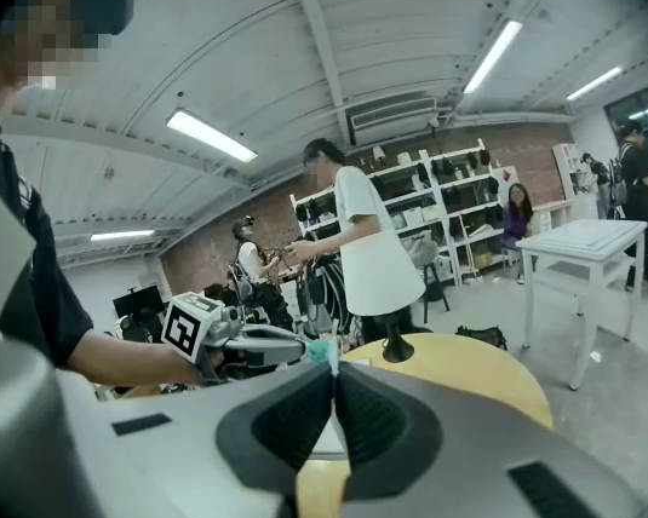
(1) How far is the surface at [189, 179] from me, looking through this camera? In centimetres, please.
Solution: About 255.9 cm
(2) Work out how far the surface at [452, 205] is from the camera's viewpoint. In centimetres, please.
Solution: About 232.7 cm
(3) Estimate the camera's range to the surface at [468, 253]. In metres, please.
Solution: About 2.226 m
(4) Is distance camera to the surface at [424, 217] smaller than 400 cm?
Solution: Yep
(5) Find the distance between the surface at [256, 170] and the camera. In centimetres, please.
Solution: About 322.0 cm
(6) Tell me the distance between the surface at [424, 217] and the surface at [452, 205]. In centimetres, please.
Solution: About 59.3 cm
